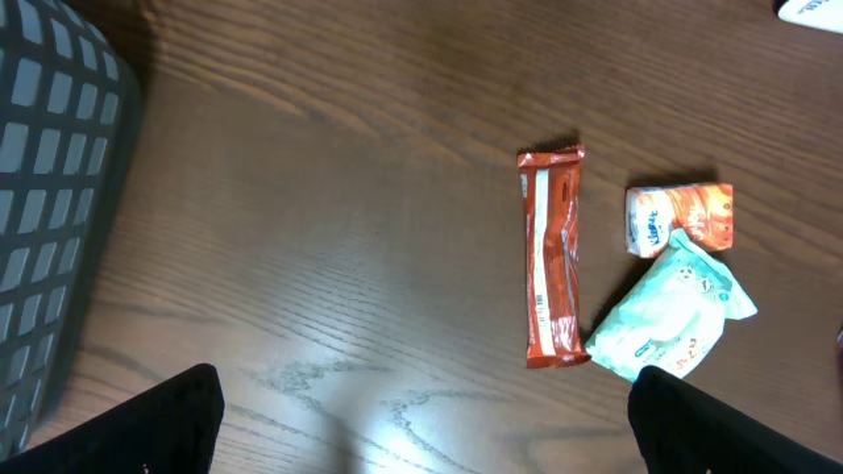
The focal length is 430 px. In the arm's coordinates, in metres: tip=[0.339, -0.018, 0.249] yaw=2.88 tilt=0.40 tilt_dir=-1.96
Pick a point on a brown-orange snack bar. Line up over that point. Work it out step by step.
Brown-orange snack bar: at (551, 170)
Spot straight below the gripper: (406, 259)
Gap right in the image ≈ 0.113 m
Gap up in the image ≈ 0.073 m
Image right, in the arm's axes = (cos(yaw), sin(yaw)) = (cos(2.88), sin(2.88)) = (-0.966, 0.259)
Image up, in the arm's axes = (-sin(yaw), cos(yaw)) = (-0.259, -0.966)
Move = gap right × image right + gap up × image up = 0.113 × (-0.966, 0.259) + 0.073 × (-0.259, -0.966) = (-0.128, -0.041) m
New position = tip + move = (0.339, -0.018) + (-0.128, -0.041) = (0.211, -0.059) m
Length of the move = √((-0.128)² + (-0.041)²) = 0.134 m
Lined up before the move (within 0.02 m)? 0.134 ≥ 0.02, so no
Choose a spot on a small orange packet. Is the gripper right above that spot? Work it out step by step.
Small orange packet: at (692, 208)
Spot straight below the gripper: (406, 259)
Gap right in the image ≈ 0.218 m
Gap up in the image ≈ 0.043 m
Image right, in the arm's axes = (cos(yaw), sin(yaw)) = (cos(2.88), sin(2.88)) = (-0.966, 0.259)
Image up, in the arm's axes = (-sin(yaw), cos(yaw)) = (-0.259, -0.966)
Move = gap right × image right + gap up × image up = 0.218 × (-0.966, 0.259) + 0.043 × (-0.259, -0.966) = (-0.222, 0.015) m
New position = tip + move = (0.339, -0.018) + (-0.222, 0.015) = (0.117, -0.003) m
Length of the move = √((-0.222)² + 0.015²) = 0.223 m
Lined up (within 0.02 m)? 0.223 ≥ 0.02, so no
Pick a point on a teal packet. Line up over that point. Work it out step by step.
Teal packet: at (660, 331)
Spot straight below the gripper: (406, 259)
Gap right in the image ≈ 0.195 m
Gap up in the image ≈ -0.051 m
Image right, in the arm's axes = (cos(yaw), sin(yaw)) = (cos(2.88), sin(2.88)) = (-0.966, 0.259)
Image up, in the arm's axes = (-sin(yaw), cos(yaw)) = (-0.259, -0.966)
Move = gap right × image right + gap up × image up = 0.195 × (-0.966, 0.259) + (-0.051) × (-0.259, -0.966) = (-0.175, 0.100) m
New position = tip + move = (0.339, -0.018) + (-0.175, 0.100) = (0.164, 0.082) m
Length of the move = √((-0.175)² + 0.100²) = 0.202 m
Lined up before the move (within 0.02 m)? 0.202 ≥ 0.02, so no
